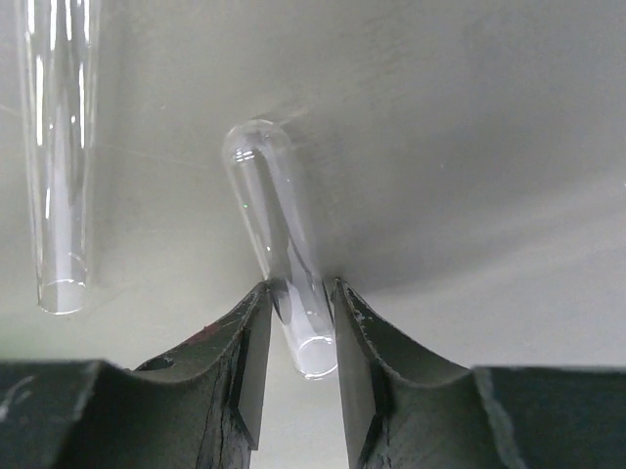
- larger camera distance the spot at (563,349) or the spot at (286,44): The spot at (563,349).
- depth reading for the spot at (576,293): 6 inches.
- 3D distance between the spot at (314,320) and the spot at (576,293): 4 inches.
